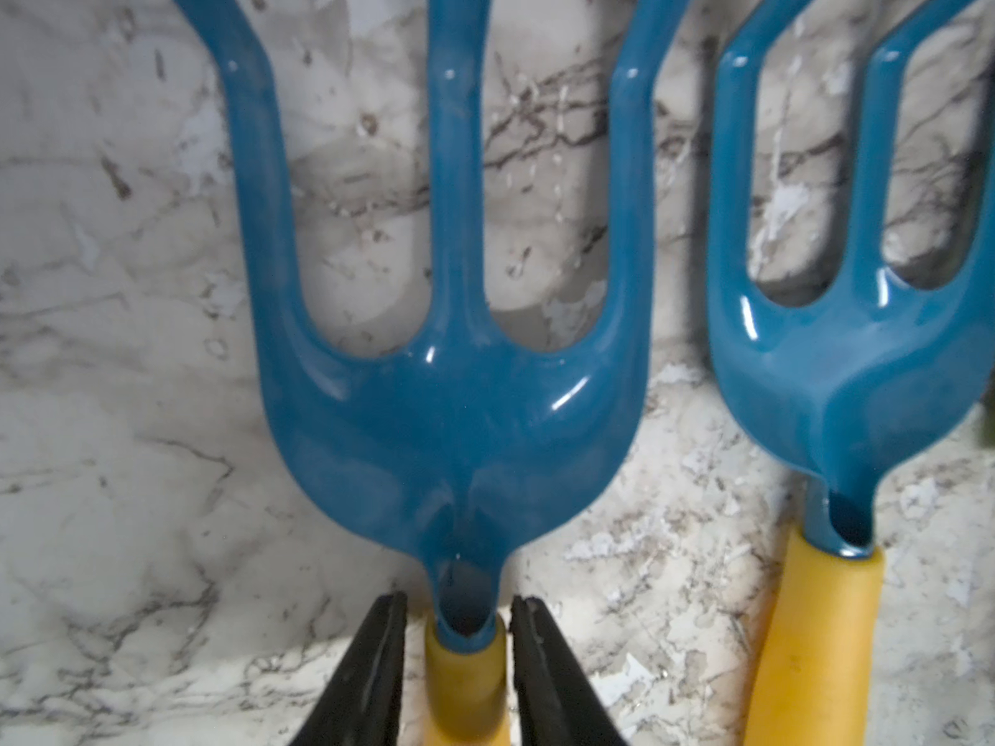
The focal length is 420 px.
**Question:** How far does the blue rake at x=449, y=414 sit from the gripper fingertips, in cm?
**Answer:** about 4.8cm

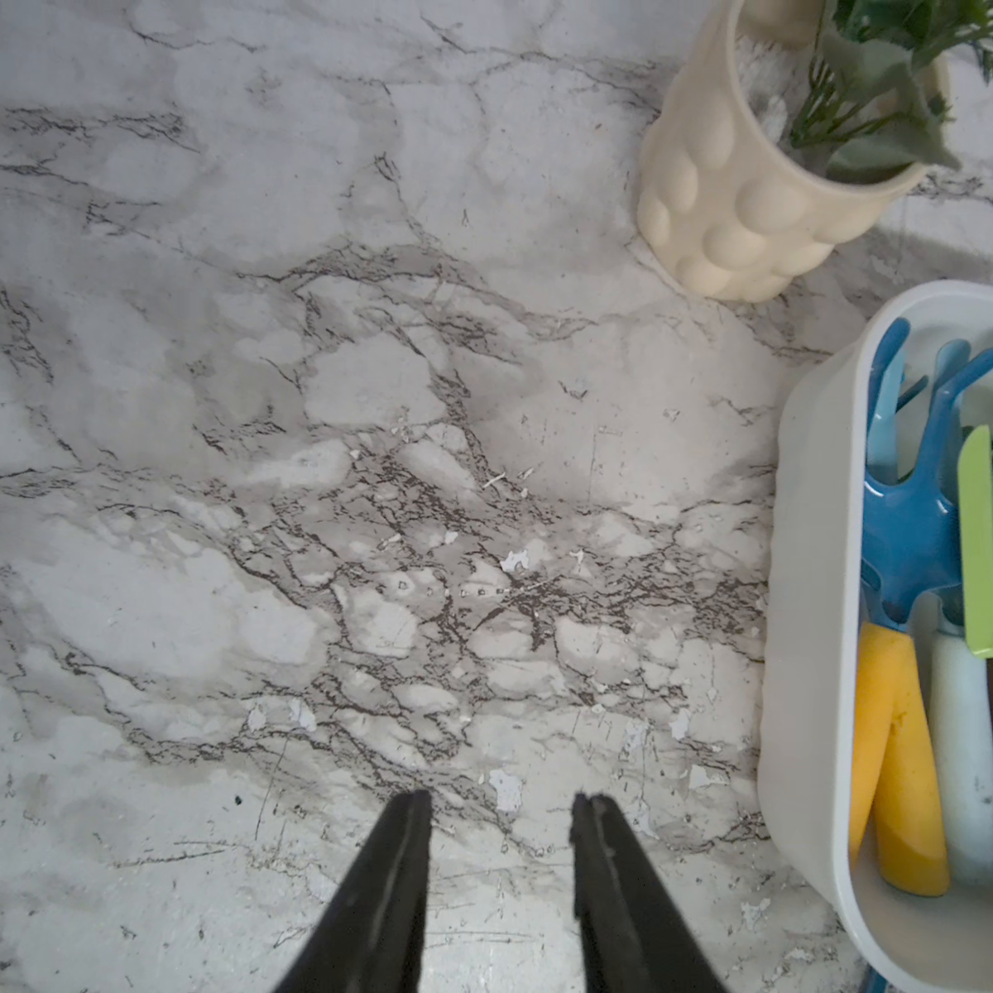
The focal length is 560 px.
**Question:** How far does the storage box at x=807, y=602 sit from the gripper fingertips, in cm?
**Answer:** about 17.7cm

